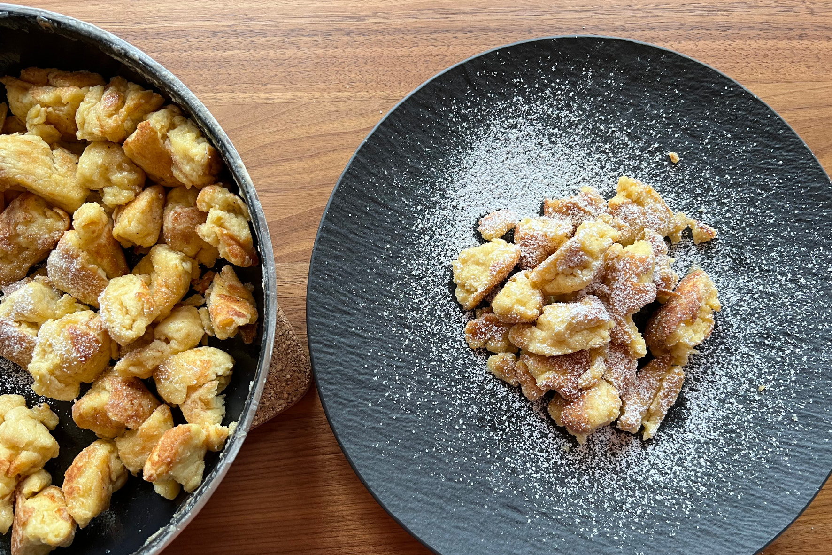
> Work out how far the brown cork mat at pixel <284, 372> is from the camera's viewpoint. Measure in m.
about 0.423 m
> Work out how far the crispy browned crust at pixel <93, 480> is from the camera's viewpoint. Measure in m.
about 0.373 m
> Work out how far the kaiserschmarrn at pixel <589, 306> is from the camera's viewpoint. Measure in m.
about 0.389 m
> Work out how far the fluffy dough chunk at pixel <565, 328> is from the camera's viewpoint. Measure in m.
about 0.386 m
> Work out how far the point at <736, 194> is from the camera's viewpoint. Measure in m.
about 0.434 m
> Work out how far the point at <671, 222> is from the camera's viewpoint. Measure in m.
about 0.418 m
